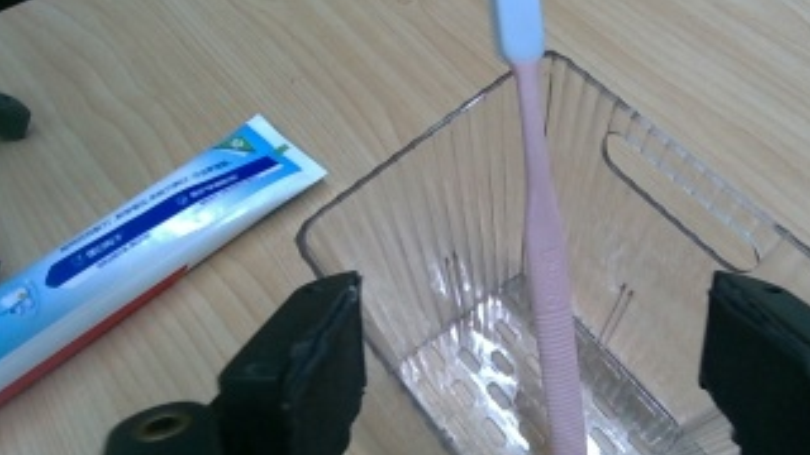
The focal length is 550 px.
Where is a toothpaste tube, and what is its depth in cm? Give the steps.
Location: (51, 309)
Opposite edges: (89, 229), (140, 305)
Apparent size = √((140 - 89)² + (305 - 229)²) = 92 px
Actual size ≈ 3.9 cm
Depth = focal length · actual size / apparent size = 550 · 3.9 / 92 = 23.3 cm
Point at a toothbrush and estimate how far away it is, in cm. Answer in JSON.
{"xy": [553, 334], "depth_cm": 17.0}
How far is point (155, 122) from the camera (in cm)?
30.7
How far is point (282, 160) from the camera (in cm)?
27.6
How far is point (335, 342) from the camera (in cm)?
8.2
